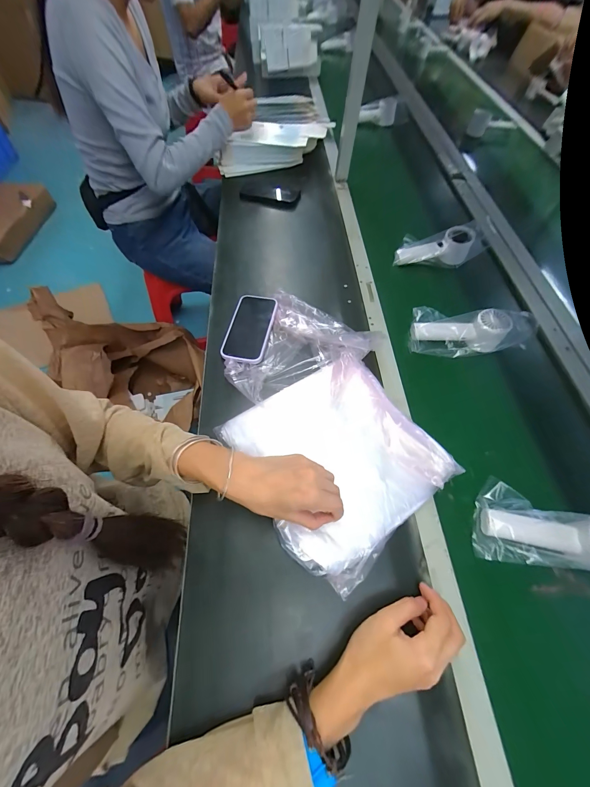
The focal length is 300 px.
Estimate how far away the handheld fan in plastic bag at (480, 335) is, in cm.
52.7
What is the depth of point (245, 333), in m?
0.540
